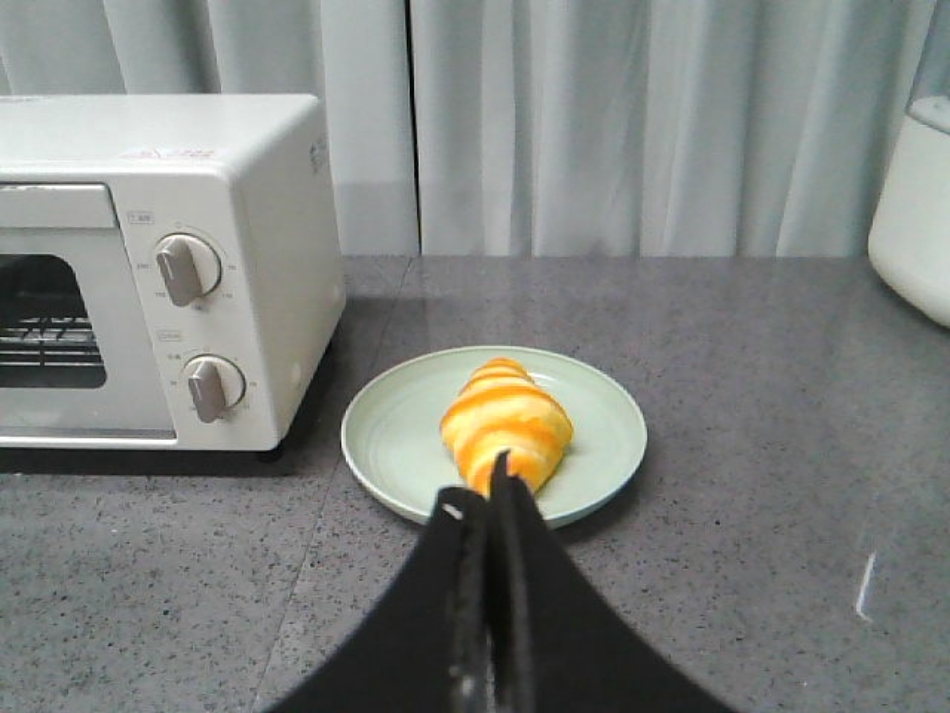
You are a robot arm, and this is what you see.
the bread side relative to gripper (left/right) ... right
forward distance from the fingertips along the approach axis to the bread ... 30.6 cm
